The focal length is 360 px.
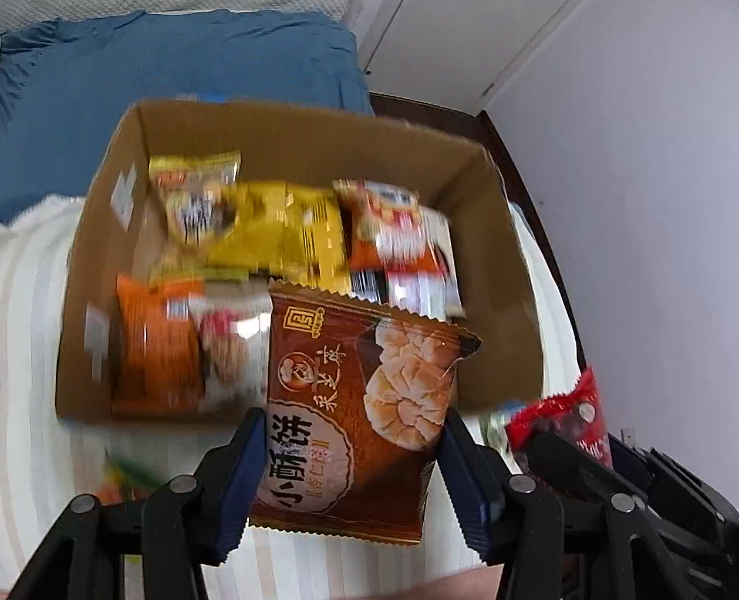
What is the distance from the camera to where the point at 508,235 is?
0.283 m

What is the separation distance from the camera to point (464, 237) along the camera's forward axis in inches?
13.08

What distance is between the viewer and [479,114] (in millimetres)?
1942

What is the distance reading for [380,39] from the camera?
4.484ft

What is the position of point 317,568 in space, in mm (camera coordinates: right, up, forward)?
(-41, -225, 239)

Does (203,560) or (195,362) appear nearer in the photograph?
(203,560)

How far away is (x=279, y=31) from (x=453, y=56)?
104.7 centimetres

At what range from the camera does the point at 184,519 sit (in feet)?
0.194

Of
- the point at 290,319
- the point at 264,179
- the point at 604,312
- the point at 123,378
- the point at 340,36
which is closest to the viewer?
the point at 290,319

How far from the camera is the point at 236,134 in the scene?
0.874 ft

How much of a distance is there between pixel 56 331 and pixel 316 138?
27.6 centimetres

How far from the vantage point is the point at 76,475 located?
186mm

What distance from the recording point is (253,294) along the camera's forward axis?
0.254m

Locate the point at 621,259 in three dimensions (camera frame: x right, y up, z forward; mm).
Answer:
(1126, 192, 1314)

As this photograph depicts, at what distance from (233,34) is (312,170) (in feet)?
3.019

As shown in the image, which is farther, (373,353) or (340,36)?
(340,36)

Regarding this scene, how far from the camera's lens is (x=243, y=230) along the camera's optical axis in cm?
23.4

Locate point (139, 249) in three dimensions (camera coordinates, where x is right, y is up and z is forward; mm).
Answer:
(-185, 43, 247)

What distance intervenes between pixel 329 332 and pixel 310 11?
138.2 cm

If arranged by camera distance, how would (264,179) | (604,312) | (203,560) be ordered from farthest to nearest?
1. (604,312)
2. (264,179)
3. (203,560)

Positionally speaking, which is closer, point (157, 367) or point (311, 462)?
point (311, 462)

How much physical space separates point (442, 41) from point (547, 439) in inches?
73.93

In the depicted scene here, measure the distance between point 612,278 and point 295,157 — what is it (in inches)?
62.84
